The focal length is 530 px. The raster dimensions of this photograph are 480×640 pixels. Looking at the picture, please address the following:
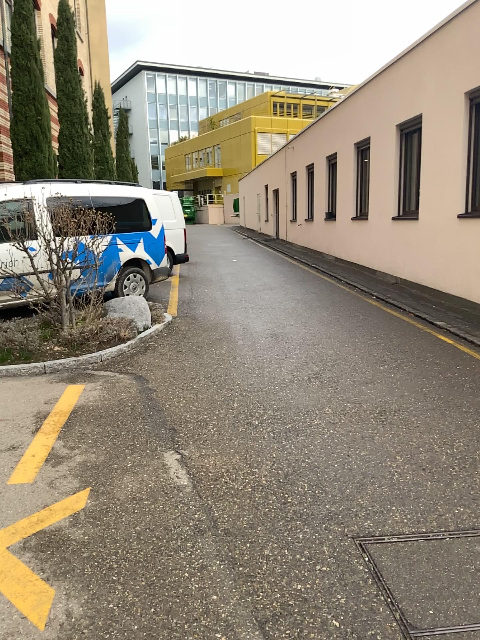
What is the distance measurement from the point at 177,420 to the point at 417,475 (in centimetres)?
167

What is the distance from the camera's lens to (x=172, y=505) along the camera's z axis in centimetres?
277

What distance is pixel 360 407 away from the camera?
4.12 meters

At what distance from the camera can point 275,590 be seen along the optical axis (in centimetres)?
218

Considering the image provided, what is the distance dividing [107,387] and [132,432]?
0.98 metres

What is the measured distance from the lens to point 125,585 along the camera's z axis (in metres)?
2.20

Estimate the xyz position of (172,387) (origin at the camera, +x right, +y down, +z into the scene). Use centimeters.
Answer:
(-56, 63, 451)

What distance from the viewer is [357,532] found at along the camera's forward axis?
2.57m

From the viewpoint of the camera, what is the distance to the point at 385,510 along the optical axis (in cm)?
276

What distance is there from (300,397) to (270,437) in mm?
787

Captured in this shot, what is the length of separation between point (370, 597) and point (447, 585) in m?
0.36

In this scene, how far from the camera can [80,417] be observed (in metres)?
3.89

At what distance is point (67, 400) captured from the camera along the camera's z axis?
13.8 ft

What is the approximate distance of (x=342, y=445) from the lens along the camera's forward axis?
3.48 m

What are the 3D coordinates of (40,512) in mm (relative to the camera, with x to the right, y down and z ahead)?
(-810, 812, 2164)

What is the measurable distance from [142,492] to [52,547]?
57cm

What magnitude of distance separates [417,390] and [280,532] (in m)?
2.39

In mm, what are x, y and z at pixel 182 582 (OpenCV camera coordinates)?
(-235, 1124, 2217)
